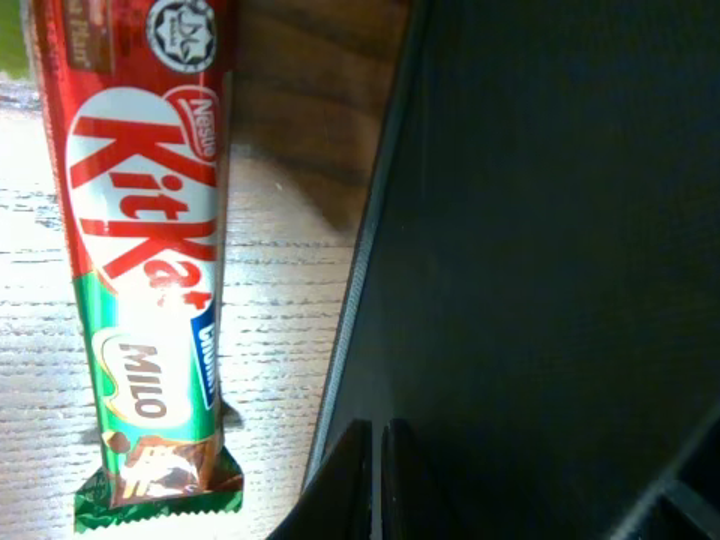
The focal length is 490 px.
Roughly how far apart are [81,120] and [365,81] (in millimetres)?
52

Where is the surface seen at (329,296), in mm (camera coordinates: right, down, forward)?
(-8, 7, 124)

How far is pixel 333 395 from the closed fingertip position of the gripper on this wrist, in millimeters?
45

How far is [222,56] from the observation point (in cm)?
7.2

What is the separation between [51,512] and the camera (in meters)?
0.136

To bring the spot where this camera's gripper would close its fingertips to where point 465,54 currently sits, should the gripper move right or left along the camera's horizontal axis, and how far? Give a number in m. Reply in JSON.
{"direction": "right", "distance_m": 0.018}

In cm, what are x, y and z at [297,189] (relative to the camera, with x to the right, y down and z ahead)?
(-1.3, -1.7, 10.6)

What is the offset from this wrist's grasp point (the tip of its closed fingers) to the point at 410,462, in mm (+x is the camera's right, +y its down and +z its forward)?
(6, -5, -23)

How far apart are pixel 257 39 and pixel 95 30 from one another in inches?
1.23

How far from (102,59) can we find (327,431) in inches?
4.38

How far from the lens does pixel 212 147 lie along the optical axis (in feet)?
0.252

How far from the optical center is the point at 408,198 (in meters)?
0.105

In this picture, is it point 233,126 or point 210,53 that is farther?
point 233,126

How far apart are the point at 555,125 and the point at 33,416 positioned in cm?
13.0

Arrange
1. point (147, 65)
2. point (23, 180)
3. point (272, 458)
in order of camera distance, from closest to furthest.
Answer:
1. point (147, 65)
2. point (23, 180)
3. point (272, 458)

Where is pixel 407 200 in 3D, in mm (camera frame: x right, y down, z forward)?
(10, -15, 106)

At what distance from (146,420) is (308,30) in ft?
0.272

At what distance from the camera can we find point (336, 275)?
4.77 inches

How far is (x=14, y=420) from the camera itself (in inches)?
4.60

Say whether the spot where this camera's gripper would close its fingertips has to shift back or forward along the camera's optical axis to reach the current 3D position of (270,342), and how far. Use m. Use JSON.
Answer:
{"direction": "forward", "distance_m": 0.031}

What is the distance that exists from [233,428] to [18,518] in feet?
0.201

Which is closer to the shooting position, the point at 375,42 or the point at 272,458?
the point at 375,42

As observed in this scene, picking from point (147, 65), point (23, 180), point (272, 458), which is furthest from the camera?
point (272, 458)

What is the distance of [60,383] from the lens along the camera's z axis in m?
0.115

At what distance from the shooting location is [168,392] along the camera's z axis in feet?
0.322

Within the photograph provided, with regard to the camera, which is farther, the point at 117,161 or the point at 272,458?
the point at 272,458

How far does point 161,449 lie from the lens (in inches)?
4.15
